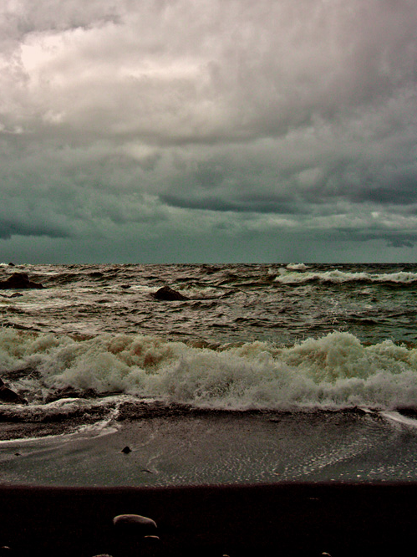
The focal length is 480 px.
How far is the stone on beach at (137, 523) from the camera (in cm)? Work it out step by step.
Endpoints: (112, 523), (157, 527)
Actual size ≈ 30.2 cm
Size in pixels = √((157 − 112)² + (527 − 523)²) = 45 px
Distance = focal length × actual size / size in pixels = 480 × 30.2 / 45 = 322.1 cm
